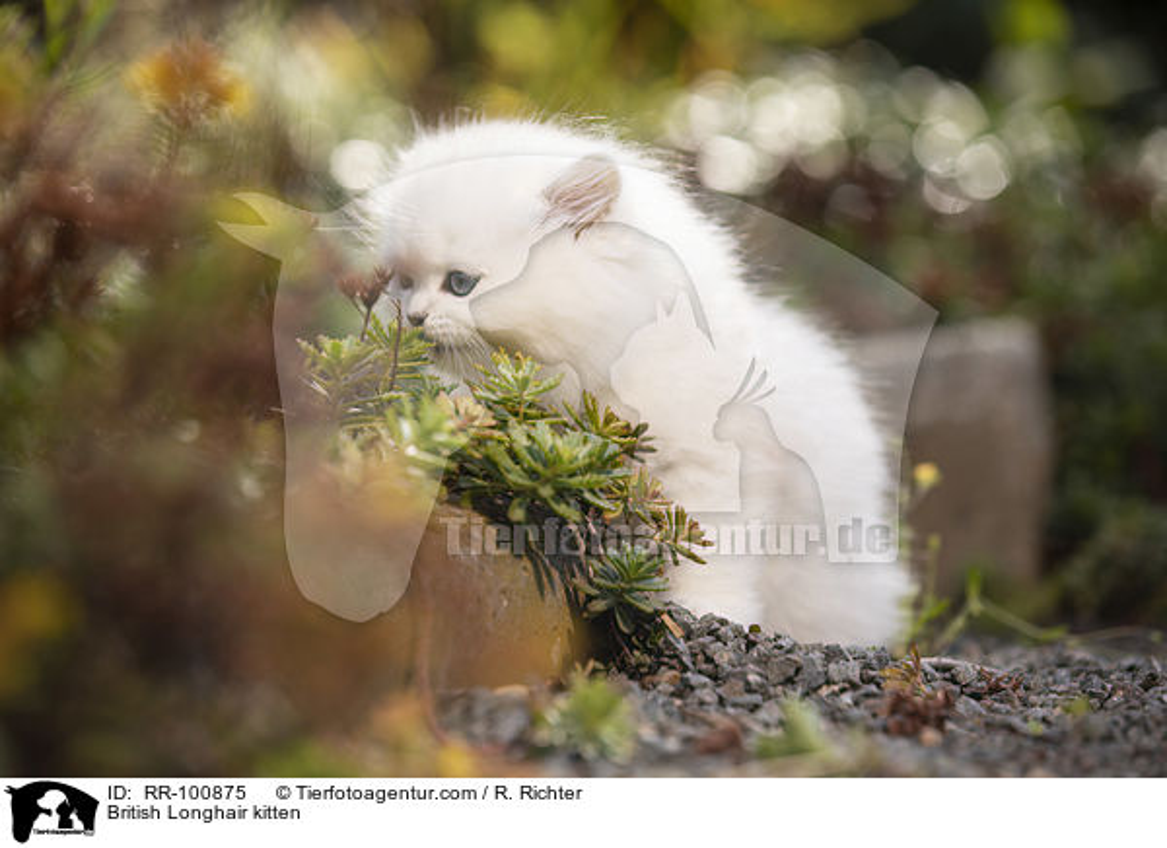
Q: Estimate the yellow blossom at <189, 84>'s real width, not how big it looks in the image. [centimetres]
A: I'd say 3.8 cm.
